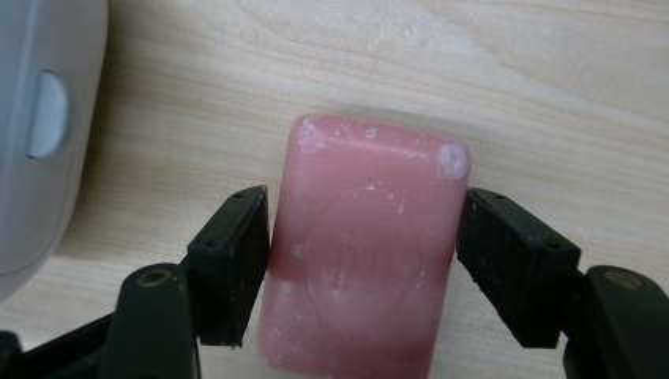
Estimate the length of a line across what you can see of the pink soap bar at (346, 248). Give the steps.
Physical size ≈ 4.4 cm
Edges: (274, 236), (448, 267)
Size in pixels = √((448 − 274)² + (267 − 236)²) = 177 px
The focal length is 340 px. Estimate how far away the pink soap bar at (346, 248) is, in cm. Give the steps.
Distance = focal length × physical size ÷ size in pixels = 340 × 4.4 ÷ 177 = 8.5 cm
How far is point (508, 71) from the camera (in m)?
0.120
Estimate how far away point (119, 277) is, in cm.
13.1
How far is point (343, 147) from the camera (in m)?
0.082
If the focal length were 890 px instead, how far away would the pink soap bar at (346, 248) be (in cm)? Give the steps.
Distance = focal length × physical size ÷ size in pixels = 890 × 4.4 ÷ 177 = 22.1 cm
